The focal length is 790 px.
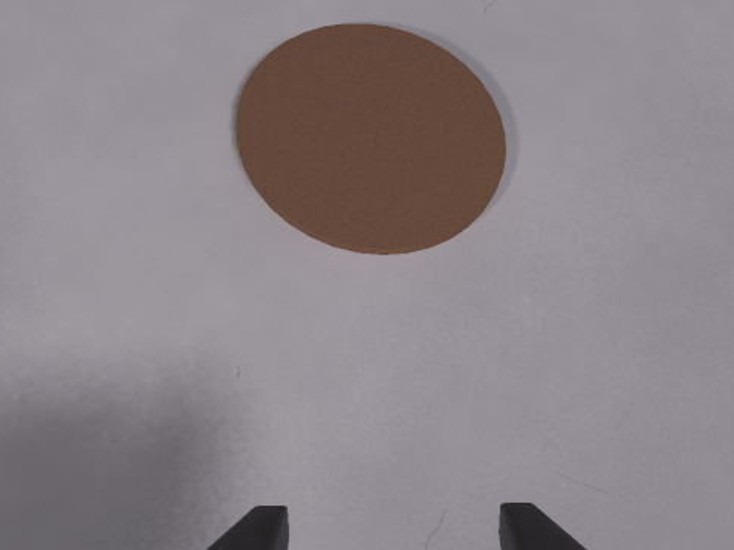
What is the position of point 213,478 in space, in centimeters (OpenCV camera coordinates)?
(-3.9, 5.2, 20.4)

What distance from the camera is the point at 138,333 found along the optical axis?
21.7cm

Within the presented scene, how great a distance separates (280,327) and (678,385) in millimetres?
120

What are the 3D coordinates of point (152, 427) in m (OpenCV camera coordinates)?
(-0.056, 0.040, 0.207)

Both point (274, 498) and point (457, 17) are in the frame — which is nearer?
point (274, 498)

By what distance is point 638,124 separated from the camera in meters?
0.276

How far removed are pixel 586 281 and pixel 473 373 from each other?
0.050 metres

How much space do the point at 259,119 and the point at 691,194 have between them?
148mm

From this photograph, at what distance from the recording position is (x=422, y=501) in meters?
0.209

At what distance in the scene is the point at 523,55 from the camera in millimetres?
282

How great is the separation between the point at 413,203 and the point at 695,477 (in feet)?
0.377

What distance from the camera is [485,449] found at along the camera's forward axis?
0.712ft

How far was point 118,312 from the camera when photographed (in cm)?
21.9

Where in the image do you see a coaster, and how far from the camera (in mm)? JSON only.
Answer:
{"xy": [370, 138], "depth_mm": 252}

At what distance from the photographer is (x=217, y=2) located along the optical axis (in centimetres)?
27.2

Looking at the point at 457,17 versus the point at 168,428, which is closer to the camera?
the point at 168,428

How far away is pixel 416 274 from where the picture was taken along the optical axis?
238 millimetres
